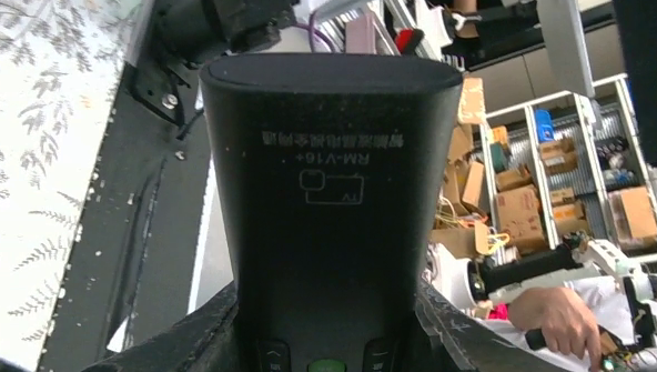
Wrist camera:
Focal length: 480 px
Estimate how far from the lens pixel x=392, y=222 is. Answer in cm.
~8.5 centimetres
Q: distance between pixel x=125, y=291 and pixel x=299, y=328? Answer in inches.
~13.3 inches
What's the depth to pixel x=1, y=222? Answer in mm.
~326 millimetres
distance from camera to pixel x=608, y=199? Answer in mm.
~3471 millimetres
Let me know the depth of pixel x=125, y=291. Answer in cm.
~39.2 centimetres
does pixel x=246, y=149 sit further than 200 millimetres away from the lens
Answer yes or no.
no
